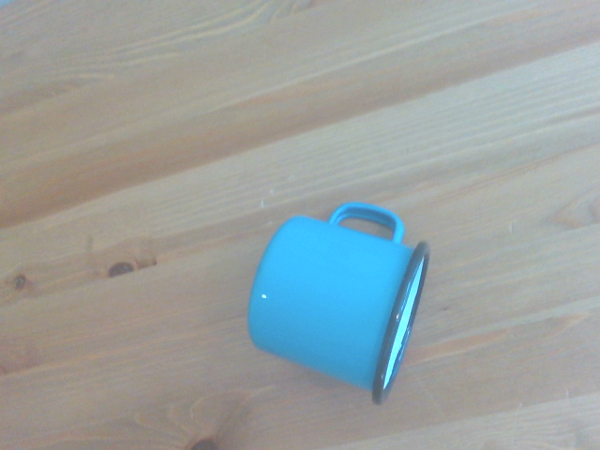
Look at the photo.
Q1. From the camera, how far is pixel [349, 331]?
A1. 281 millimetres

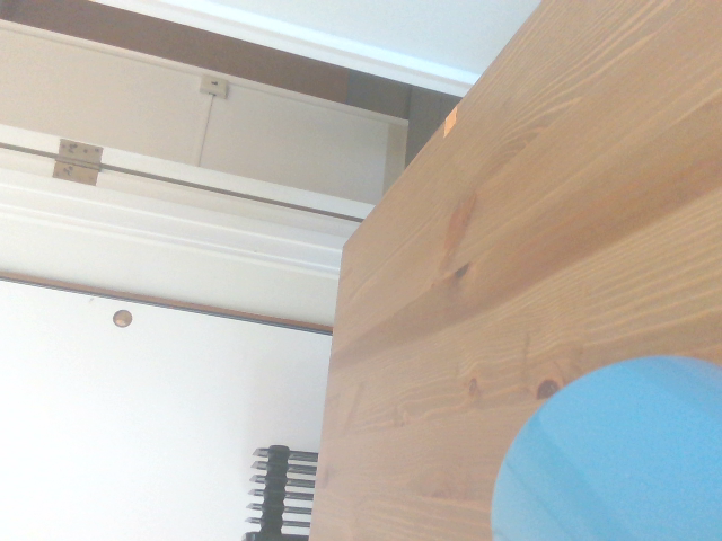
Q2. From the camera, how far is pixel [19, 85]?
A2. 2901 millimetres

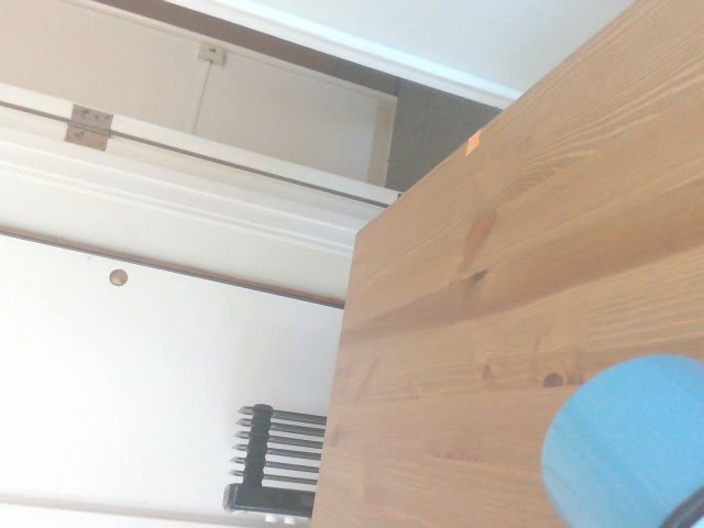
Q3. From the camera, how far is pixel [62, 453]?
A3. 2163 millimetres

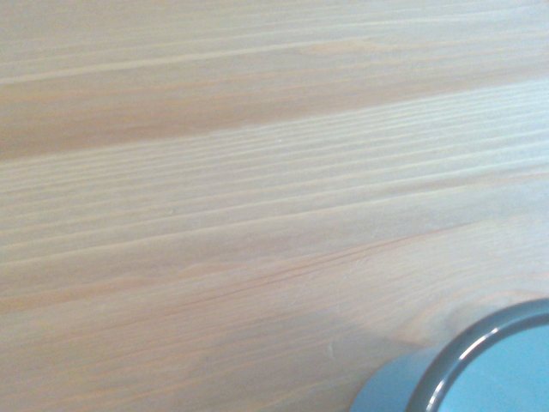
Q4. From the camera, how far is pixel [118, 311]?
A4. 187 millimetres

